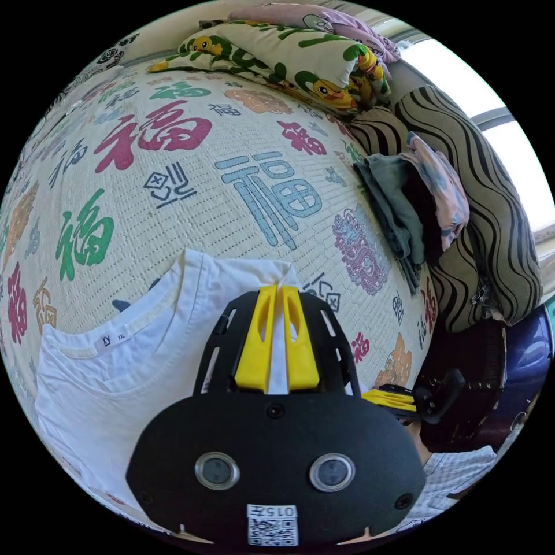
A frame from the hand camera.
the point at [358, 322] depth from viewpoint - 24.6 centimetres
range the point at [358, 322] to the point at [172, 340] - 26.1 centimetres
the point at [361, 189] camera range - 34.1 centimetres
the point at [284, 148] depth estimate - 24.9 centimetres
